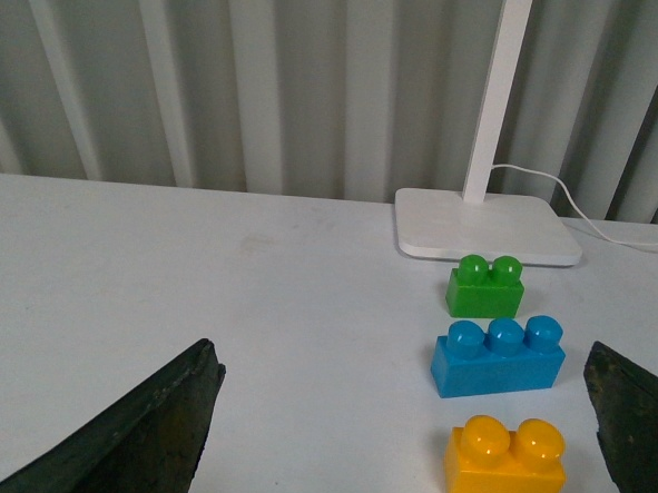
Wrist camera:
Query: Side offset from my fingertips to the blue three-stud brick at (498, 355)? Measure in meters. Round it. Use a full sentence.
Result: The sideways correction needed to align the end effector with the blue three-stud brick at (498, 355) is 0.10 meters to the right.
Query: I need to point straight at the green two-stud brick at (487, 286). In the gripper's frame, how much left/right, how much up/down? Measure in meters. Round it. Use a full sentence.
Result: The gripper should go 0.11 meters to the right and 0.15 meters down.
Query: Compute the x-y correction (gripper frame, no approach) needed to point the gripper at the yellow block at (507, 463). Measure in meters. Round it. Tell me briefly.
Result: It's 0.08 meters to the right and 0.15 meters down.
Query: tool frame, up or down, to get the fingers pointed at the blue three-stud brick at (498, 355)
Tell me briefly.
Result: Move down.
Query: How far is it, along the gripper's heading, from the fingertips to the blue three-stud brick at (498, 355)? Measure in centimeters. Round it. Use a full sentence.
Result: Projected onto the approach axis, the distance from the fingertips to the blue three-stud brick at (498, 355) comes to 18 centimeters.
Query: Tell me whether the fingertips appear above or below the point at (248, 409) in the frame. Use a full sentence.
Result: In the frame, the fingertips are above the point at (248, 409).
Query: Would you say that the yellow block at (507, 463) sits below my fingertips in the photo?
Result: Yes.
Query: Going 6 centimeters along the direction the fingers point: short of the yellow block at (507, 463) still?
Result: Yes.
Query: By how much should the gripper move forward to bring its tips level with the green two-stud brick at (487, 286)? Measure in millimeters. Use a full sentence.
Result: For the fingertips to be even with the green two-stud brick at (487, 286), the arm must advance 266 millimeters.
